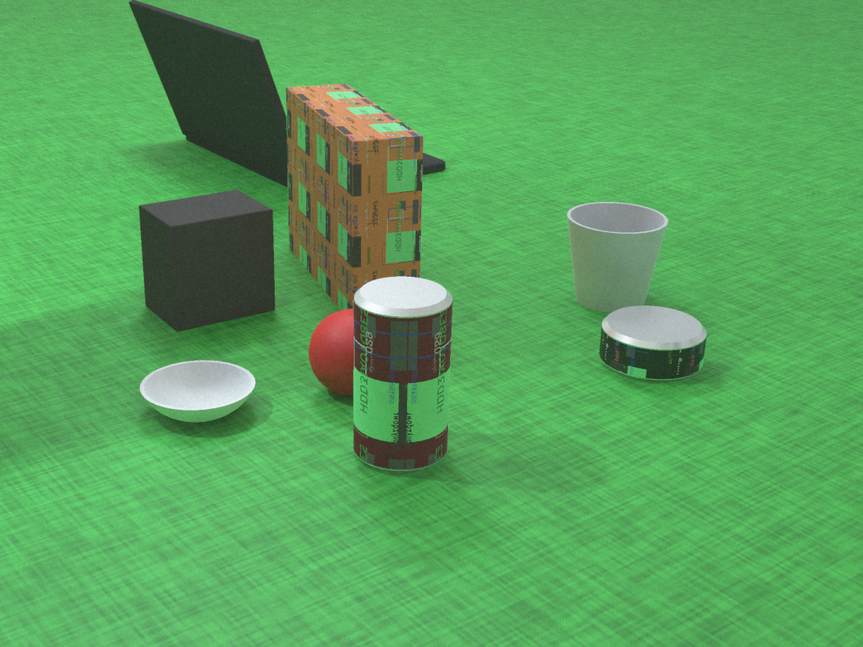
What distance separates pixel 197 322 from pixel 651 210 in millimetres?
425

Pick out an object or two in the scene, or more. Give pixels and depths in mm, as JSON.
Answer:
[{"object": "box", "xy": [352, 190], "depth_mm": 1040}, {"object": "laptop", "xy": [223, 90], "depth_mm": 1446}]

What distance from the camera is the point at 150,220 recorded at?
105.9 cm

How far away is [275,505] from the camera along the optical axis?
0.812m

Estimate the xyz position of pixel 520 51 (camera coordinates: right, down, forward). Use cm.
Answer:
(16.1, -49.4, 226.1)

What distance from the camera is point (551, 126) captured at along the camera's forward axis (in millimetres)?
1758

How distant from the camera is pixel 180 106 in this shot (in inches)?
62.30

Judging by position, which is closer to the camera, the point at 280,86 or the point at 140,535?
the point at 140,535

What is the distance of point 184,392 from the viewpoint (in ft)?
3.109

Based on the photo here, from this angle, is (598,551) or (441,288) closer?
(598,551)

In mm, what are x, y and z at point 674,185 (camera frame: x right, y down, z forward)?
(293, -166, 1504)

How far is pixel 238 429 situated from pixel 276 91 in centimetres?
55.3

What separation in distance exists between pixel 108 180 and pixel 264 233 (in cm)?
45.9

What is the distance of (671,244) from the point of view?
130.7 cm

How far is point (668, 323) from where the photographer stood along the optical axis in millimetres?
1019

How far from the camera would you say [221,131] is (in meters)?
1.521

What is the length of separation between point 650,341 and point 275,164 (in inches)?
24.20

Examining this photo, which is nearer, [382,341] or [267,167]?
[382,341]
